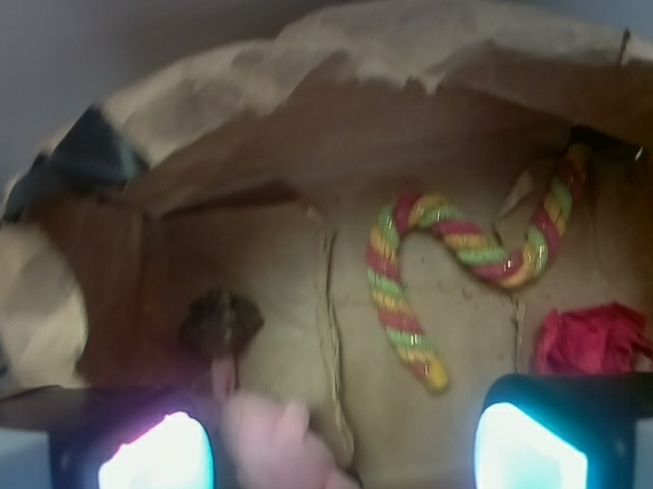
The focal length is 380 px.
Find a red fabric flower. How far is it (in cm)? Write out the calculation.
Position in the image: (592, 338)
Opposite edges: (536, 338), (648, 338)
Span in the image = 648 - 536 = 112 px
Physical span ~ 5.0 cm
Distance = focal length * physical span / span in the image = 380 * 5.0 / 112 = 17.0 cm
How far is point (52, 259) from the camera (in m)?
0.099
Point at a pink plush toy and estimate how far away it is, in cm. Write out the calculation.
Position in the image: (283, 457)
Opposite edges: (236, 471), (309, 422)
Span in the image = sqrt((309 - 236)**2 + (471 - 422)**2) = 88 px
Physical span ~ 3.8 cm
Distance = focal length * physical span / span in the image = 380 * 3.8 / 88 = 16.4 cm
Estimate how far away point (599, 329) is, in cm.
16.8
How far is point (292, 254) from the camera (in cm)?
21.4
